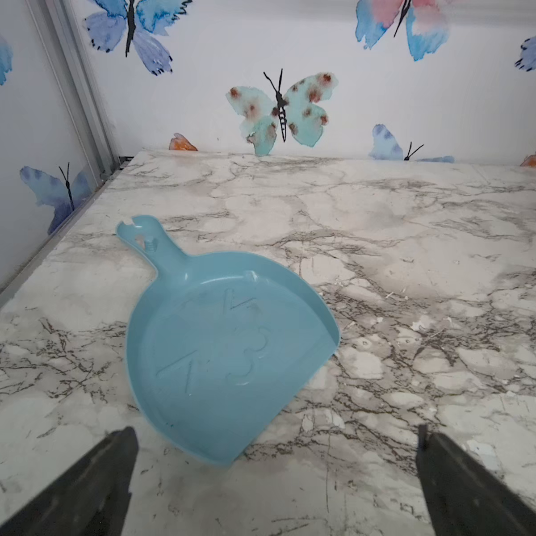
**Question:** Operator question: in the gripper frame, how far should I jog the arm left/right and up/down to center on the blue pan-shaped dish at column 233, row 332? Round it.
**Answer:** 3 centimeters left and 5 centimeters down

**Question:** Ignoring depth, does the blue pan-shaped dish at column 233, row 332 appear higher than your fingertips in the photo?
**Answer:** yes

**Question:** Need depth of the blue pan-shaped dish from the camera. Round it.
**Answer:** 23 centimeters

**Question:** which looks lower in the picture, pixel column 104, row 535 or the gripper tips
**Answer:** pixel column 104, row 535

